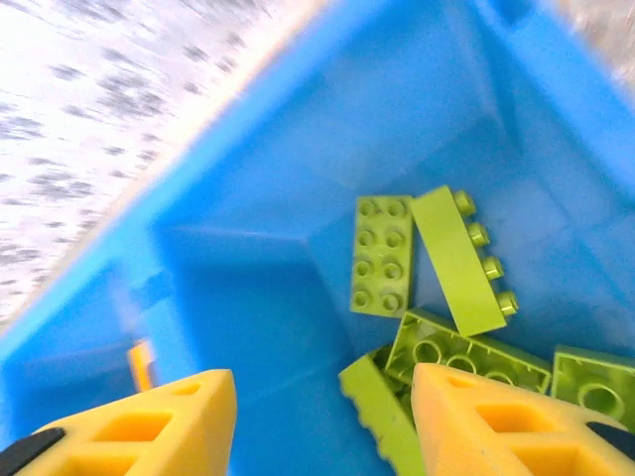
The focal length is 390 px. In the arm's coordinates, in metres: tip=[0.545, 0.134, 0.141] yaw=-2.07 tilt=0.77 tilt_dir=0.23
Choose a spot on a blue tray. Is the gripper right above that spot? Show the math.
Blue tray: at (404, 96)
Where the gripper would land: (439, 333)
Offset right in the image ≈ 0.004 m
Offset up in the image ≈ 0.095 m
Image right, in the arm's axes = (cos(yaw), sin(yaw)) = (cos(-2.07), sin(-2.07)) = (-0.479, -0.878)
Image up, in the arm's axes = (-sin(yaw), cos(yaw)) = (0.878, -0.479)
Move = offset right * image right + offset up * image up = 0.004 * (-0.479, -0.878) + 0.095 * (0.878, -0.479) = (0.081, -0.049) m
Target = tip + move = (0.545, 0.134) + (0.081, -0.049) = (0.626, 0.085) m
Distance to move = sqrt(0.081^2 + (-0.049)^2) = 0.095 m
Lined up (within 0.02 m)? 0.095 >= 0.02, so no
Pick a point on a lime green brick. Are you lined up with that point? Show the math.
Lime green brick: at (382, 248)
Where the gripper would land: (439, 333)
Offset right in the image ≈ -0.030 m
Offset up in the image ≈ 0.041 m
Image right, in the arm's axes = (cos(yaw), sin(yaw)) = (cos(-2.07), sin(-2.07)) = (-0.479, -0.878)
Image up, in the arm's axes = (-sin(yaw), cos(yaw)) = (0.878, -0.479)
Move = offset right * image right + offset up * image up = -0.030 * (-0.479, -0.878) + 0.041 * (0.878, -0.479) = (0.050, 0.007) m
Target = tip + move = (0.545, 0.134) + (0.050, 0.007) = (0.595, 0.141) m
Distance to move = sqrt(0.050^2 + 0.007^2) = 0.050 m
Lined up (within 0.02 m)? 0.050 >= 0.02, so no
